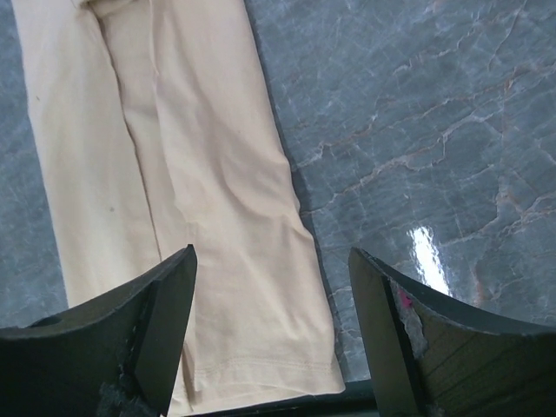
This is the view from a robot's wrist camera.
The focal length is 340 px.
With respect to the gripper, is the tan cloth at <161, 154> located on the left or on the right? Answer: That's left.
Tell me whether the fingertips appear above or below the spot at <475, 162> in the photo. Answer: The fingertips appear below the spot at <475, 162> in the photo.
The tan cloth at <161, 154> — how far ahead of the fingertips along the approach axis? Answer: Approx. 16.6 centimeters.
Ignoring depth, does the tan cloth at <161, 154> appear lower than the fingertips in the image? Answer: No.
